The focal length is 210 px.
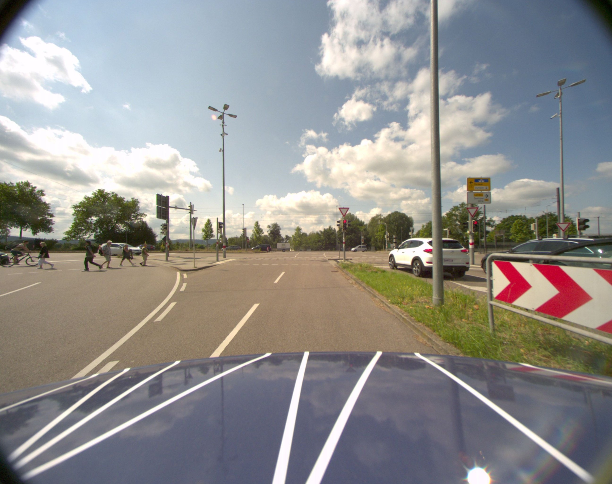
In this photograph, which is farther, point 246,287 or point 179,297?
point 246,287

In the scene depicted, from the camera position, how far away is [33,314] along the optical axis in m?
5.28

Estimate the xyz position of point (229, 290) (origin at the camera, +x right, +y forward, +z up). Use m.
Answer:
(-2.76, 7.65, -1.63)

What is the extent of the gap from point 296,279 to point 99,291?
7220 millimetres

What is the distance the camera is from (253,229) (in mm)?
57961

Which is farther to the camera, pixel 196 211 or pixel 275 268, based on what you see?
pixel 196 211

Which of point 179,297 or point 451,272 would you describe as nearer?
point 179,297

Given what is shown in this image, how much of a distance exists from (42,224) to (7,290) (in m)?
67.7

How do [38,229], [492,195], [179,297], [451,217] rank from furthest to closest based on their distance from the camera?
[451,217], [38,229], [492,195], [179,297]

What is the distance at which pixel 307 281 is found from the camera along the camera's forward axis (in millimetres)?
9354

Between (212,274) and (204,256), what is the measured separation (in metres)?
13.8

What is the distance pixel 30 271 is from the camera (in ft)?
41.9

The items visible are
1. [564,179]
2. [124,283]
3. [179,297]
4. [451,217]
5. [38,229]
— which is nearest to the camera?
[179,297]

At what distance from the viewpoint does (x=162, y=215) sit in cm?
2138

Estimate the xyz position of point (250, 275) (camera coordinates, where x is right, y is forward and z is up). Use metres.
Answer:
(-2.92, 11.03, -1.57)

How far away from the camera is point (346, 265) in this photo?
1106cm

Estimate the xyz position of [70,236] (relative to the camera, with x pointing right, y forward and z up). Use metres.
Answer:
(-55.99, 50.76, 1.79)

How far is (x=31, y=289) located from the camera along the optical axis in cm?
809

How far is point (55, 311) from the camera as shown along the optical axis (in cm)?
545

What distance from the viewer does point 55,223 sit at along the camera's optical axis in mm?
53925

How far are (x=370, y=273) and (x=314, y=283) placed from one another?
2289mm

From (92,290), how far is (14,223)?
253 feet

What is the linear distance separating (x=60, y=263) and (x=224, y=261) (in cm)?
1241
